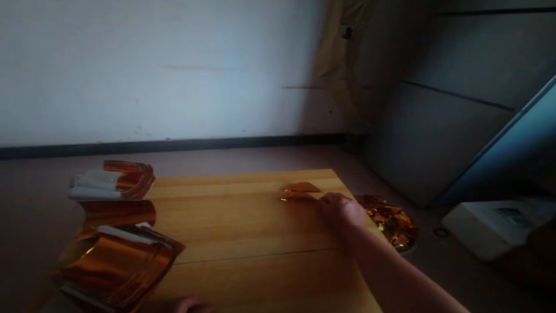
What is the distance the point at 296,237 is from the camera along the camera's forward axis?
1.523ft

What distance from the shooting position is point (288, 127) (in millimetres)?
1742

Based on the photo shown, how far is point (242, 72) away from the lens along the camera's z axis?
4.362 ft

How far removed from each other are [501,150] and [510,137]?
80 millimetres

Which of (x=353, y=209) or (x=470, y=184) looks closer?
(x=353, y=209)

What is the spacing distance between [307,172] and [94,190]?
0.51m

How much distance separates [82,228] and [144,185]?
15.6 cm

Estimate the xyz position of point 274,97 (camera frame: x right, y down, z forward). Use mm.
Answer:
(-24, -510, 1511)

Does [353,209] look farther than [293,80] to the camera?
No

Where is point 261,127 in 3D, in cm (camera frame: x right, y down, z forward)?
(-12.5, -28.2, 167.4)

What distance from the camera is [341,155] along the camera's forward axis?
165.9 centimetres

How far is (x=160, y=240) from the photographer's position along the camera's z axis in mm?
380

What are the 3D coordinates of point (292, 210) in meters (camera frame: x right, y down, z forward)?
(0.032, 0.163, 0.529)

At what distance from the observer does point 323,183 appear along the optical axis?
633 millimetres

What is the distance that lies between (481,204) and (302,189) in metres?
1.02

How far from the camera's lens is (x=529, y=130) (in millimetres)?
910

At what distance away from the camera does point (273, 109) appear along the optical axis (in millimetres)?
1585

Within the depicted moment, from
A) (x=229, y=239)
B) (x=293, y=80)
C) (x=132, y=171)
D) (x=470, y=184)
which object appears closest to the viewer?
(x=229, y=239)

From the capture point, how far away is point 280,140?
1837 mm

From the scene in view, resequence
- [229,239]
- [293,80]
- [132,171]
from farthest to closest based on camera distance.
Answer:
1. [293,80]
2. [132,171]
3. [229,239]

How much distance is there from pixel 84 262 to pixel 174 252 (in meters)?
0.15

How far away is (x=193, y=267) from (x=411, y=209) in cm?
123.6
